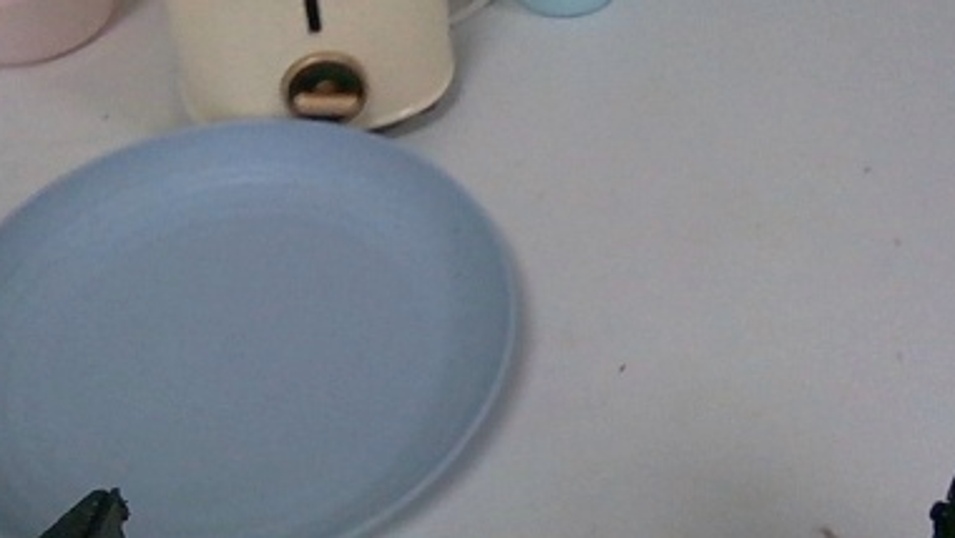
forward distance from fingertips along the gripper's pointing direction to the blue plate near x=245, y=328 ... 26.6 centimetres
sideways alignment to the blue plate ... 7.6 centimetres left
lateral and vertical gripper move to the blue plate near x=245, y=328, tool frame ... 7.6 centimetres left; 15.5 centimetres down
